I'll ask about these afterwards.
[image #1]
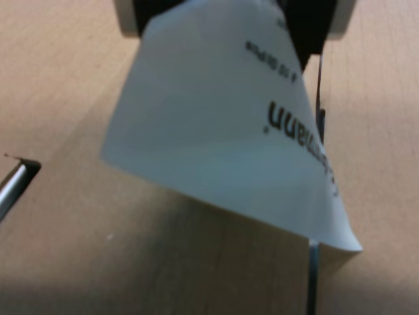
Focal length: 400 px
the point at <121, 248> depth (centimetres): 9.9
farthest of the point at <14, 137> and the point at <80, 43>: point at <80, 43>
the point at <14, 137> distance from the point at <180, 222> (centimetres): 6.3
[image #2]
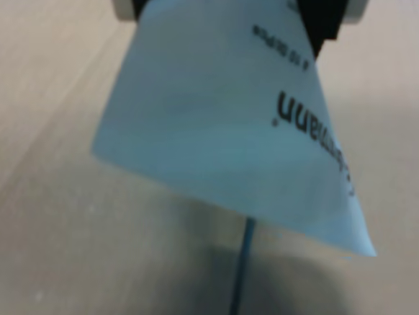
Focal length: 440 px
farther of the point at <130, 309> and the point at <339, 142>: point at <339, 142>
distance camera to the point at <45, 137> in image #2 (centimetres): 15.7
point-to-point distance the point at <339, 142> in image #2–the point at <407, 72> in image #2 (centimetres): 5.7
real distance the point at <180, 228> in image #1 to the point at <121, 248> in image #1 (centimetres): 1.5
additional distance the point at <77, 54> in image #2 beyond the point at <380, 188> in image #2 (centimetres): 4.8
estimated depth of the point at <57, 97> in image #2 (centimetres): 17.2
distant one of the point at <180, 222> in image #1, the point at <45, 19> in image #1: point at <45, 19> in image #1
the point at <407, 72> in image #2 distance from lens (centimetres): 18.8
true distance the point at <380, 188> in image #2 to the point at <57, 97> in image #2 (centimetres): 12.2
